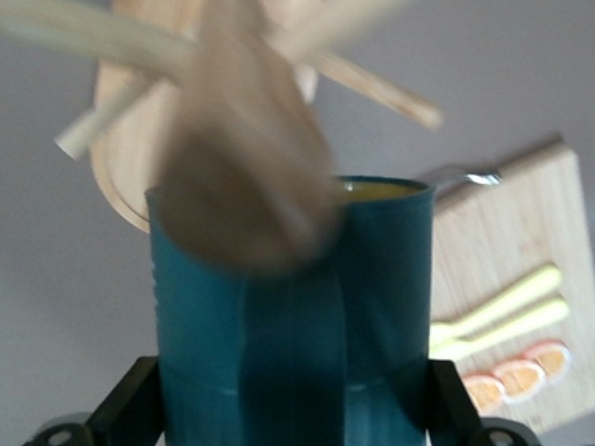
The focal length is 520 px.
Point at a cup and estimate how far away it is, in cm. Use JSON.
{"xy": [298, 381], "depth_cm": 9.8}
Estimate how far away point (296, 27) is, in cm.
32.6
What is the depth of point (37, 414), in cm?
44.5
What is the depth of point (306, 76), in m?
0.345
